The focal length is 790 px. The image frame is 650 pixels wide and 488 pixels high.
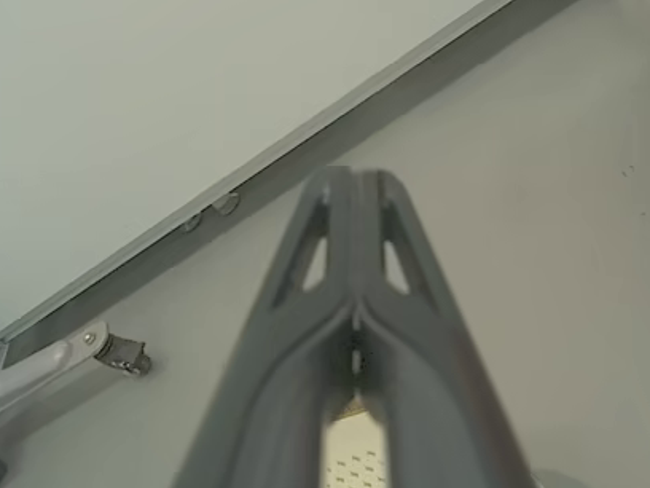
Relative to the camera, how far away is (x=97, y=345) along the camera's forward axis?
928 mm

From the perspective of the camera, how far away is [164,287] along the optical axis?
1.05 meters

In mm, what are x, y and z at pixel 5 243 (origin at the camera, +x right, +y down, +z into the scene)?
(-399, -2, 985)

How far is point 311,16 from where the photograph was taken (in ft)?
2.67

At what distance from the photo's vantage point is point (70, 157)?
0.91 meters

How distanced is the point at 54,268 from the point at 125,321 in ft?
0.39

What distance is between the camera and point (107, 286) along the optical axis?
45.11 inches

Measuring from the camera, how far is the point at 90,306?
1135mm

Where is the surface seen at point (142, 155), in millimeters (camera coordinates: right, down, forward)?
(-215, -104, 917)

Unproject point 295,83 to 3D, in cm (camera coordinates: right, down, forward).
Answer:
(-3.3, -18.1, 86.9)

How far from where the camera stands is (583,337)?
62.3 centimetres

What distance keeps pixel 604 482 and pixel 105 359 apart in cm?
58.5

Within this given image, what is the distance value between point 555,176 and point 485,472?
69.6 centimetres

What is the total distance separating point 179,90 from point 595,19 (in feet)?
1.51

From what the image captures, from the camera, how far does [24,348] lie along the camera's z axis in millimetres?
1131

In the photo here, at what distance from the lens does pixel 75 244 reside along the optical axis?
998mm
